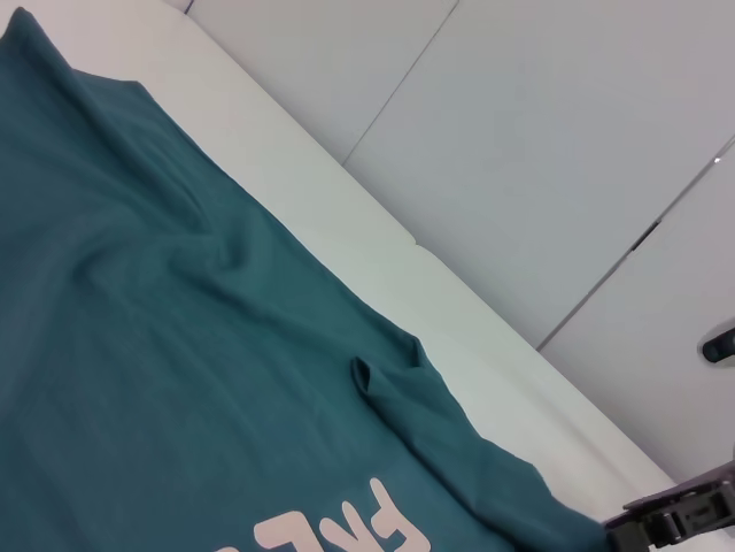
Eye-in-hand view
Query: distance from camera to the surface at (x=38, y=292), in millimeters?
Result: 315
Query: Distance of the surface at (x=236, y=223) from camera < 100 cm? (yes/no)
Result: Yes.
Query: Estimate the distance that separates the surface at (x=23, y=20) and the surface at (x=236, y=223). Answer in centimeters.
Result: 21.3
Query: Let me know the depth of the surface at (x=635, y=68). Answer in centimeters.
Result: 82.0
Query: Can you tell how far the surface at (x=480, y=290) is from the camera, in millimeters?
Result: 913
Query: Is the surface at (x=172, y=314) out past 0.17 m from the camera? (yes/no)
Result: Yes.
